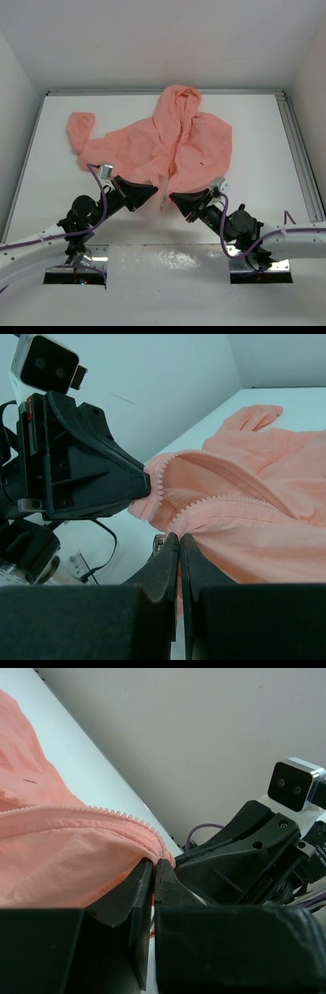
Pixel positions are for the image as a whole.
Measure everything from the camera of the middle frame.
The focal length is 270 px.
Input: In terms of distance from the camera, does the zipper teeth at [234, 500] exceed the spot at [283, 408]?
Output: no
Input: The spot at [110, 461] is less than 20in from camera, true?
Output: yes
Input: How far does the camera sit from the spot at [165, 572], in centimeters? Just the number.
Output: 9.0
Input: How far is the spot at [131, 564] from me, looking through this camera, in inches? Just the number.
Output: 18.4
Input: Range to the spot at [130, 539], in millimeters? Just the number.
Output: 521
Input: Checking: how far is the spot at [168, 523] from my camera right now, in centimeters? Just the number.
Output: 17.3
